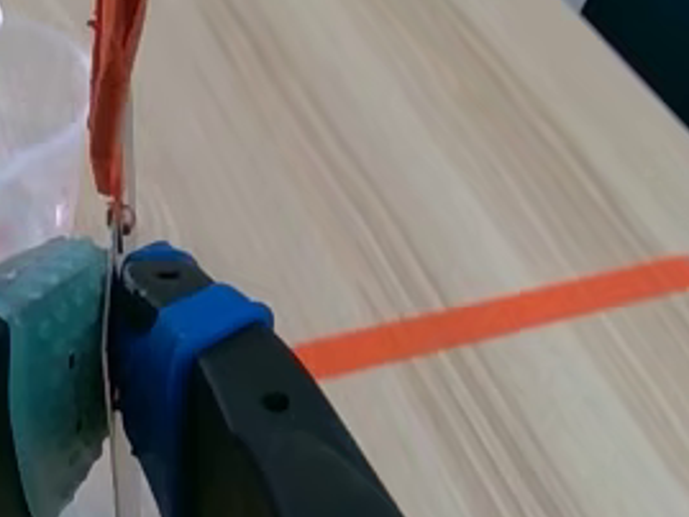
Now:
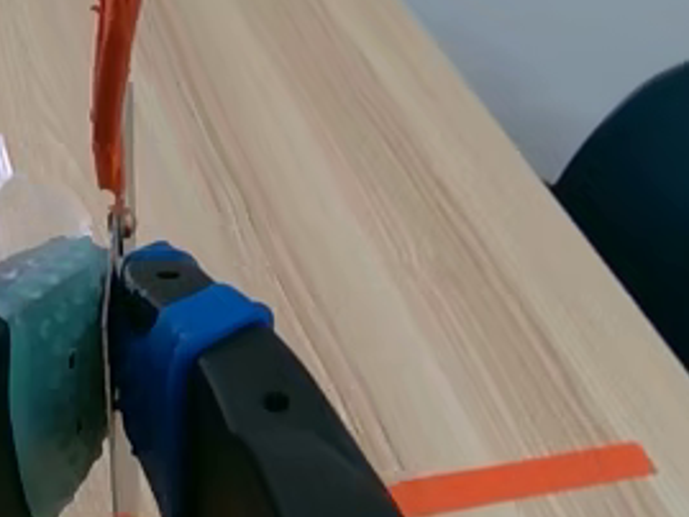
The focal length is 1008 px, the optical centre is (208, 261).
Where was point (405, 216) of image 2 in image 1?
[425, 47]
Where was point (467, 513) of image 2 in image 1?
[513, 336]
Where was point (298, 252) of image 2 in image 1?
[315, 91]
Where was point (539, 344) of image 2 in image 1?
[576, 164]
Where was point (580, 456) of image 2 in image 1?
[627, 272]
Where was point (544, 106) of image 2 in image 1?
out of view
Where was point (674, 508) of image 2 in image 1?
out of view
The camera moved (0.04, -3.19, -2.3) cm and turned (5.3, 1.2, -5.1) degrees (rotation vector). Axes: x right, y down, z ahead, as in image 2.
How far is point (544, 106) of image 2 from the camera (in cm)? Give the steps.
Match in image 1: out of view, so can't triangulate
Depth ≈ 104.1 cm
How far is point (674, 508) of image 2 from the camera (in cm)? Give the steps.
Match in image 1: out of view, so can't triangulate
Depth ≈ 49.5 cm
